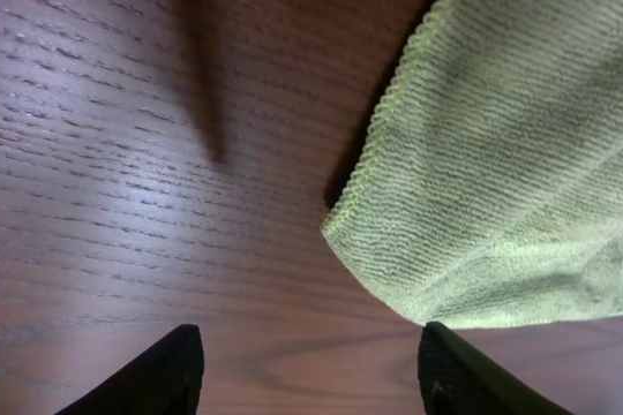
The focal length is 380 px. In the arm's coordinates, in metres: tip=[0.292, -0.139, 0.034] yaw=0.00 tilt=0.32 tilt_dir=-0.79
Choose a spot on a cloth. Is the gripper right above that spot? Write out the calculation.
Cloth: pixel (497, 226)
Where the gripper would land: (271, 223)
Error right in the picture ~ 0.087 m
Error up in the picture ~ -0.010 m
Picture right, in the arm's axes = (cos(yaw), sin(yaw)) = (cos(0.00), sin(0.00)) = (1.000, 0.000)
Picture up, in the arm's axes = (-sin(yaw), cos(yaw)) = (0.000, 1.000)
Move = error right * picture right + error up * picture up = 0.087 * (1.000, 0.000) + (-0.010) * (0.000, 1.000) = (0.087, -0.010) m
Target = tip + move = (0.292, -0.139) + (0.087, -0.010) = (0.379, -0.149) m
Distance to move = sqrt(0.087**2 + (-0.010)**2) = 0.088 m
Lined up (within 0.02 m)? 0.088 >= 0.02, so no
